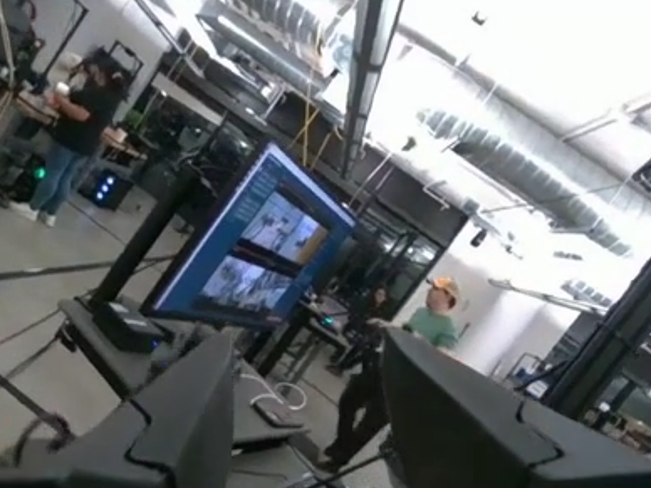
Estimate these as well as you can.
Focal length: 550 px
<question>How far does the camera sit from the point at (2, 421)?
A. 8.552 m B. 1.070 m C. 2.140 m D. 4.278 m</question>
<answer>C</answer>
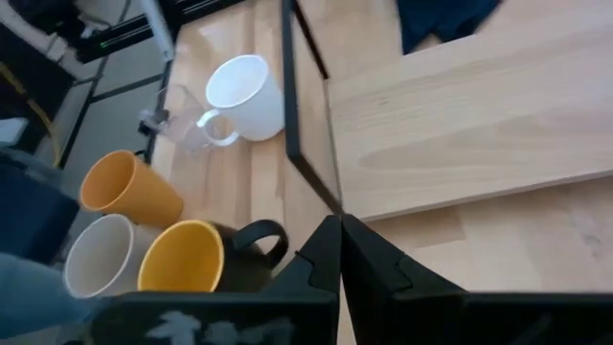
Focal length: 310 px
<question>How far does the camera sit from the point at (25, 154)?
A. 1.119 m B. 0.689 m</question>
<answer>A</answer>
